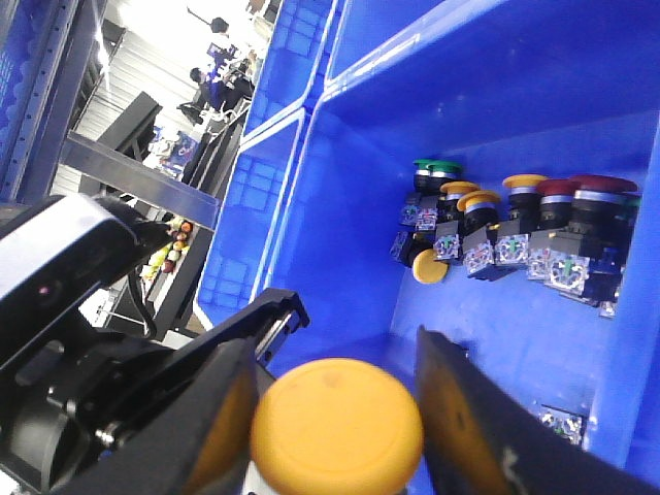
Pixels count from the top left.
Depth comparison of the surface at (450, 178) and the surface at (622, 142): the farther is the surface at (450, 178).
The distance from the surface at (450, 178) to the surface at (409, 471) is 46.1 centimetres.
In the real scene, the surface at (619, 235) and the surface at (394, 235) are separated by 30.1 centimetres, point to point.
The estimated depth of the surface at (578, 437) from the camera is 32.6 centimetres.
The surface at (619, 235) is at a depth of 32.0 centimetres.
